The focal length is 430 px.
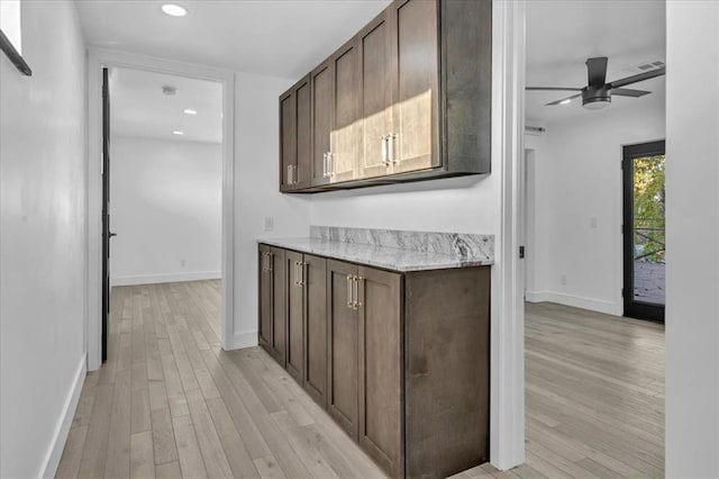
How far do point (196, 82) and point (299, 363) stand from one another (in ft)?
9.90

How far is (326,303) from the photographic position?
7.78ft

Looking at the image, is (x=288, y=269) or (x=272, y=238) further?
(x=272, y=238)

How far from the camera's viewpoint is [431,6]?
1894 millimetres

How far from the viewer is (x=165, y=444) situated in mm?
2100

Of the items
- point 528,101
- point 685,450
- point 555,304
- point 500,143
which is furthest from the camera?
point 555,304

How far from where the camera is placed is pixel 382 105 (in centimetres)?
228

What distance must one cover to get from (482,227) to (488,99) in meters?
0.59

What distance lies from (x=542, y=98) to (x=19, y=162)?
458 cm

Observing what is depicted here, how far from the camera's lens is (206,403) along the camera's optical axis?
256 centimetres

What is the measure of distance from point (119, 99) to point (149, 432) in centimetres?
404

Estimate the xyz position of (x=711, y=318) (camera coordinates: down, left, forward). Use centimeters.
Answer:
(17, -74, 89)

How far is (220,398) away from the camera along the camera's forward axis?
8.61ft

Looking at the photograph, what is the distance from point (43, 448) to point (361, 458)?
1.31m

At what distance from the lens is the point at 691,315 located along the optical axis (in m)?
0.92

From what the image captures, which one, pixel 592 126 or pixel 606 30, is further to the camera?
pixel 592 126

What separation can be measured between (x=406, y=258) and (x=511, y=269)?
49 cm

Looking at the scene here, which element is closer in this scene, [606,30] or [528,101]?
[606,30]

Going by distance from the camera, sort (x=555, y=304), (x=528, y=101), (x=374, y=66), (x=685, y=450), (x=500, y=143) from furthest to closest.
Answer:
(x=555, y=304) > (x=528, y=101) > (x=374, y=66) > (x=500, y=143) > (x=685, y=450)

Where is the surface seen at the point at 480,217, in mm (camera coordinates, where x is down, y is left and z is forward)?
(-106, -586, 2062)

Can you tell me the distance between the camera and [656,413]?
7.95 feet

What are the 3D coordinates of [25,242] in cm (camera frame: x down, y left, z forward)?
(1, 113, 144)

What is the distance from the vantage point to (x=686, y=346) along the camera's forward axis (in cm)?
93
